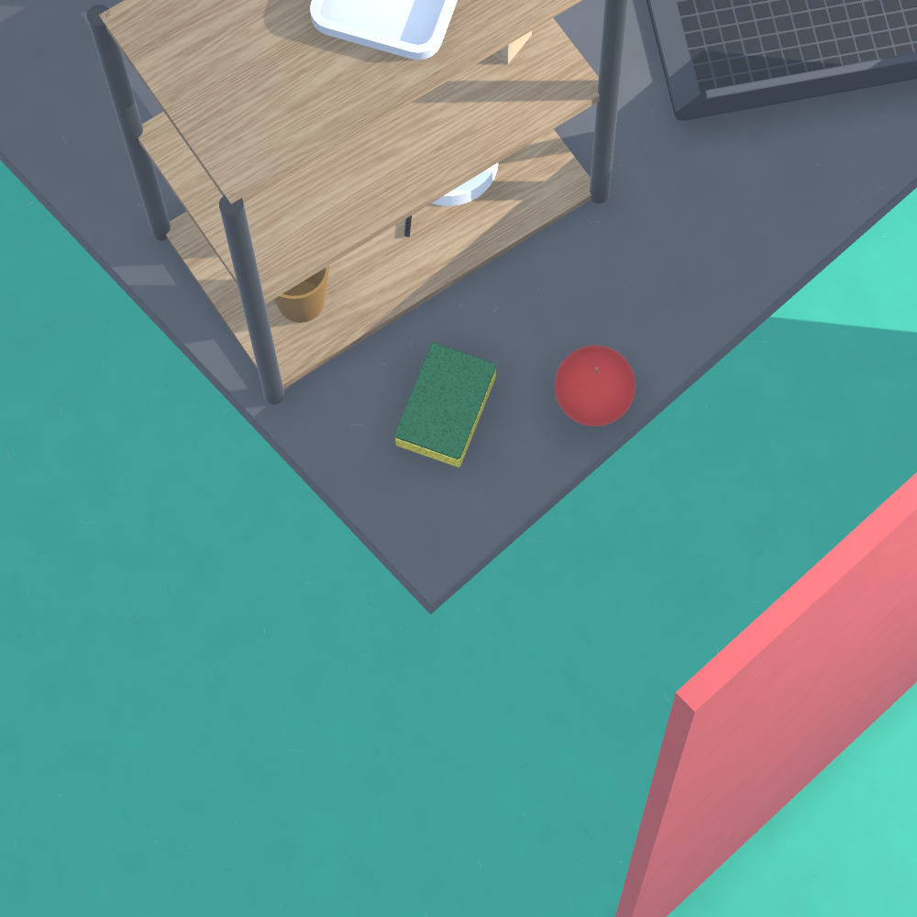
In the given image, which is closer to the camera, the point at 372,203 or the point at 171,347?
the point at 372,203

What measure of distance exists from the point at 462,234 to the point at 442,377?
164 millimetres

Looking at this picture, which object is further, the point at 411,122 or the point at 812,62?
the point at 812,62

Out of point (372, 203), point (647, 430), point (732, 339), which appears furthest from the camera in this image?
point (647, 430)

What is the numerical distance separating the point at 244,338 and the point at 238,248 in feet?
1.22

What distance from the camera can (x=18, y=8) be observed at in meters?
2.69

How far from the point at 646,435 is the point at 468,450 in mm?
741

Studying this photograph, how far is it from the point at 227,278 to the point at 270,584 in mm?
682

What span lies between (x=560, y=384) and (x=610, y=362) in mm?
53

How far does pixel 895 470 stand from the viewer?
3.20 meters

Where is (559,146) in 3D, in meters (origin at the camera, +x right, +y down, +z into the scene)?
(0.103, -0.318, 2.616)

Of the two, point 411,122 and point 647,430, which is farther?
point 647,430

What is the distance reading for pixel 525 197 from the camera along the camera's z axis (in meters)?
2.60

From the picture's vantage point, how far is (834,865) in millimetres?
3040

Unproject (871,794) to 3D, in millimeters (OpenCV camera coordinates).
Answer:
(494, 402, 3068)

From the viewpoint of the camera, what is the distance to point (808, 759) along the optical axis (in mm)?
2831

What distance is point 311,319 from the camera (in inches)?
100.52

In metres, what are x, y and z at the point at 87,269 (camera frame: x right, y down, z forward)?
(-0.478, -0.244, 3.310)

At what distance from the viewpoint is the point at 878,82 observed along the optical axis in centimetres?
261.2

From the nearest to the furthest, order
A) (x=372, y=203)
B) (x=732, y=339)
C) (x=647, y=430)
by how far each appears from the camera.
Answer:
(x=372, y=203)
(x=732, y=339)
(x=647, y=430)

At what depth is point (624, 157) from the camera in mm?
2623

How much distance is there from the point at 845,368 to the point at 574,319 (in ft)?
2.57

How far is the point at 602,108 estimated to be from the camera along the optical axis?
2.41 m
